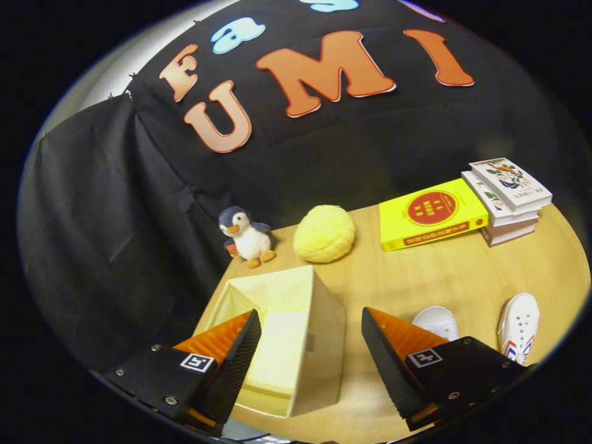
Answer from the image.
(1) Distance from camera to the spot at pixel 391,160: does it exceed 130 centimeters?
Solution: No.
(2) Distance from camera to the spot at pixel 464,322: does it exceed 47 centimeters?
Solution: No.
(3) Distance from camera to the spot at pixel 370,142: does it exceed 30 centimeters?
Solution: Yes.
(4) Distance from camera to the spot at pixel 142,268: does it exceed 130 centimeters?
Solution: No.
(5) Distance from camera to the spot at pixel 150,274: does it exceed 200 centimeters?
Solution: No.
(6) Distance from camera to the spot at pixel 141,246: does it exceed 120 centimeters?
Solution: No.
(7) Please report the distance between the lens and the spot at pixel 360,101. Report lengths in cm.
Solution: Depth: 49.0 centimeters.
